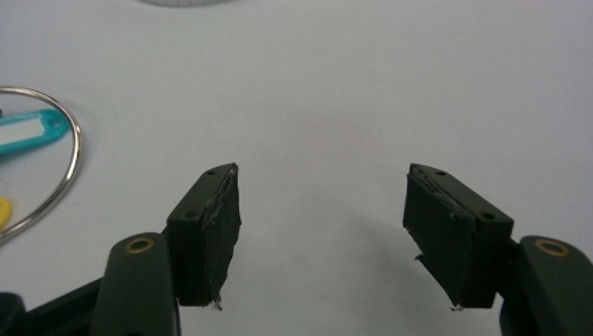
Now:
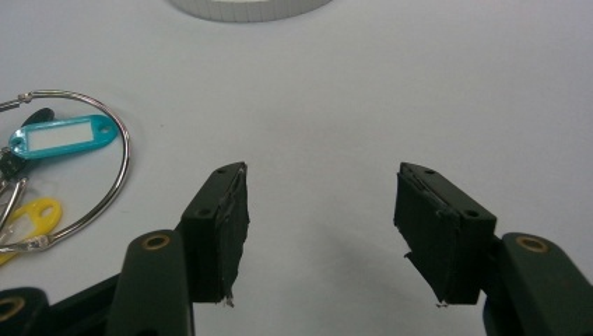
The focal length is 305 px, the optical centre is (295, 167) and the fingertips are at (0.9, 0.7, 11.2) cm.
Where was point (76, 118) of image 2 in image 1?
[25, 114]
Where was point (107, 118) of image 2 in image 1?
[57, 111]
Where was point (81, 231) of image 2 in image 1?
[33, 226]
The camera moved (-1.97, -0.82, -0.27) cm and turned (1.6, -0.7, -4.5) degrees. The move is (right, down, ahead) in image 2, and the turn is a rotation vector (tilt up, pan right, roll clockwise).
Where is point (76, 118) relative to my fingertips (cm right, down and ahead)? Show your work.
In image 1: (25, 114)
Lens distortion: small
Corrected for the turn = (25, 114) rotated by (-1.6, 0.7, 4.5) degrees = (38, 103)
Disparity in x = 38 - 76 = -38 px
Pixels from centre = 38 - 295 = -257 px
Depth = (focal length × move right - pixels from centre × move ahead) / disparity = (305 × (-1.97) - (-257) × (-0.27)) / (-38) = (-600.85 - 69.39) / (-38) = -670.24 / (-38) = 17.6 cm
Right of the camera ≈ -12.8 cm
Down from the camera ≈ -2.9 cm
From the fingertips = (right, down, depth) - fingertips = (-12.8, -2.9, 17.6) - (0.9, 0.7, 11.2) = (-13.7, -3.6, 6.4) cm
Between the fingers? no
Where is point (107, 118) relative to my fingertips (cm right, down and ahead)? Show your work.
In image 1: (57, 111)
Lens distortion: small
Corrected for the turn = (57, 111) rotated by (-1.6, 0.7, 4.5) degrees = (69, 102)
Disparity in x = 69 - 107 = -38 px
Pixels from centre = 69 - 295 = -226 px
Depth = (focal length × move right - pixels from centre × move ahead) / disparity = (305 × (-1.97) - (-226) × (-0.27)) / (-38) = (-600.85 - 61.02) / (-38) = -661.87 / (-38) = 17.4 cm
Right of the camera = (x - centre x) × depth / focal length = (107 - 295) × 17.4 / 305 = -10.7 cm
Down from the camera = (y - centre y) × depth / focal length = (118 - 167) × 17.4 / 305 = -2.8 cm
From the fingertips = (right, down, depth) - fingertips = (-10.7, -2.8, 17.4) - (0.9, 0.7, 11.2) = (-11.6, -3.5, 6.2) cm
Between the fingers? no
